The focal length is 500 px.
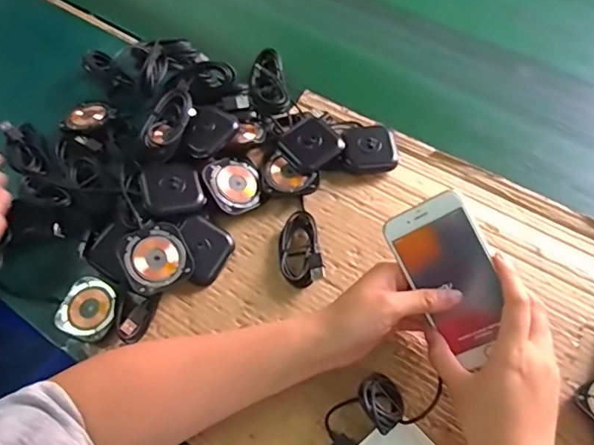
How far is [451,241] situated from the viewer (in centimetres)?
38.8

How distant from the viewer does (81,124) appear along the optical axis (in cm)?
58.9

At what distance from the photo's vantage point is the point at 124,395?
1.282ft

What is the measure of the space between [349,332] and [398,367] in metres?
0.084

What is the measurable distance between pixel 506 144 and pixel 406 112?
4.95 inches

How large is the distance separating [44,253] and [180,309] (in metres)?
0.180

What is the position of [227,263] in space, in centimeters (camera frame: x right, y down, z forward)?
(-6.9, 4.1, 49.6)

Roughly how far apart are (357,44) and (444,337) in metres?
0.427

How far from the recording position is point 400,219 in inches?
15.66

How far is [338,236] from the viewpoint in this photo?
0.503 m

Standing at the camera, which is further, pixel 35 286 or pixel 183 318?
pixel 35 286

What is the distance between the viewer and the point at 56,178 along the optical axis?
555mm

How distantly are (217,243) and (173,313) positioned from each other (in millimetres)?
79

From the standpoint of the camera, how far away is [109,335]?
18.30 inches

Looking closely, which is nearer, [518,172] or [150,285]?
[150,285]

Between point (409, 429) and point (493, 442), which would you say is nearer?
point (493, 442)

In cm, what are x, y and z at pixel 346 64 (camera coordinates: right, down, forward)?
(6.5, -20.2, 66.7)

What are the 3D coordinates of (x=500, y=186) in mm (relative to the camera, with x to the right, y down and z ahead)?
(211, -36, 523)

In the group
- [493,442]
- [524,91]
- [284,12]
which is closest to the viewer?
[493,442]

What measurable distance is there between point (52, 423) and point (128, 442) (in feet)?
0.205

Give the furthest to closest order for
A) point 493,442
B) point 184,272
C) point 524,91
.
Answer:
point 524,91, point 184,272, point 493,442

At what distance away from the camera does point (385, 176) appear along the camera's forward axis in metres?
0.532

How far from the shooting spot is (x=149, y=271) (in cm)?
46.0
